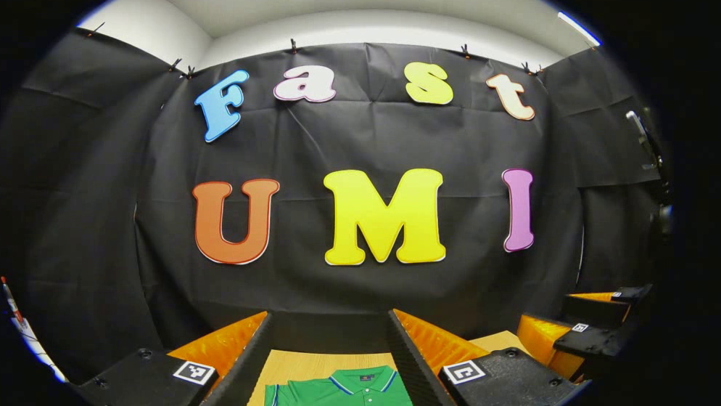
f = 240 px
In terms of distance to the camera, which is greater: the point at column 175, row 208 or the point at column 194, row 87? -> The point at column 194, row 87.
Has the point at column 344, row 208 got more than 100 centimeters of space between it and the camera? Return a boolean. -> False
Need depth of the point at column 437, row 195 from the camera. -> 68.3 centimeters.
Could you estimate how far the point at column 463, row 265 is from the camera? -> 62.2 centimeters.
Please report the distance between the lens and the point at column 318, row 199. -> 65.6 centimeters.
What distance is there between the point at column 318, row 199 and the point at column 438, row 309? -> 52.0 centimeters.
